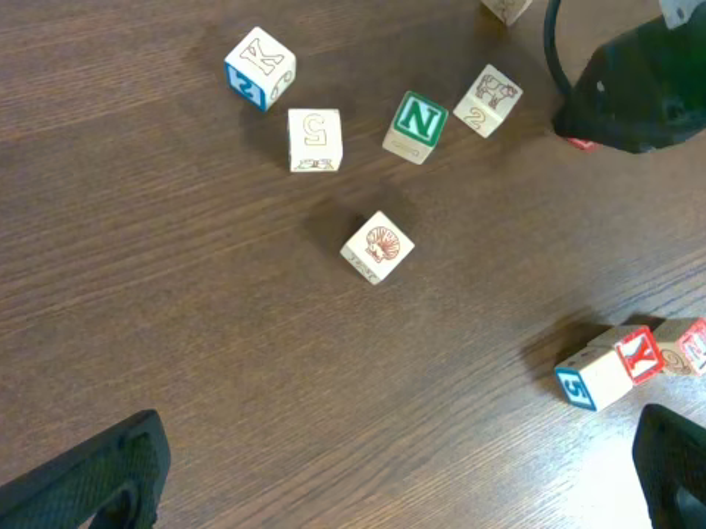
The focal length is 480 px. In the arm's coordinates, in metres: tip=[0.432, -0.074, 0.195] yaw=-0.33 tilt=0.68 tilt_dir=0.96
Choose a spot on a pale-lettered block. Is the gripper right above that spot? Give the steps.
Pale-lettered block: at (378, 247)
Spot straight below the gripper: (329, 382)
Gap right in the image ≈ 0.023 m
Gap up in the image ≈ 0.079 m
Image right, in the arm's axes = (cos(yaw), sin(yaw)) = (cos(-0.33), sin(-0.33)) = (0.946, -0.324)
Image up, in the arm's axes = (-sin(yaw), cos(yaw)) = (0.324, 0.946)
Move = gap right × image right + gap up × image up = 0.023 × (0.946, -0.324) + 0.079 × (0.324, 0.946) = (0.047, 0.067) m
Goal = tip + move = (0.432, -0.074) + (0.047, 0.067) = (0.479, -0.007) m
Distance to move = √(0.047² + 0.067²) = 0.082 m
Lined up (within 0.02 m)? 0.082 ≥ 0.02, so no
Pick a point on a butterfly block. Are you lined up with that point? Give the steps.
Butterfly block: at (627, 338)
Spot straight below the gripper: (329, 382)
Gap right in the image ≈ 0.189 m
Gap up in the image ≈ 0.028 m
Image right, in the arm's axes = (cos(yaw), sin(yaw)) = (cos(-0.33), sin(-0.33)) = (0.946, -0.324)
Image up, in the arm's axes = (-sin(yaw), cos(yaw)) = (0.324, 0.946)
Move = gap right × image right + gap up × image up = 0.189 × (0.946, -0.324) + 0.028 × (0.324, 0.946) = (0.188, -0.035) m
Goal = tip + move = (0.432, -0.074) + (0.188, -0.035) = (0.620, -0.109) m
Distance to move = √(0.188² + (-0.035)²) = 0.191 m
Lined up (within 0.02 m)? 0.191 ≥ 0.02, so no
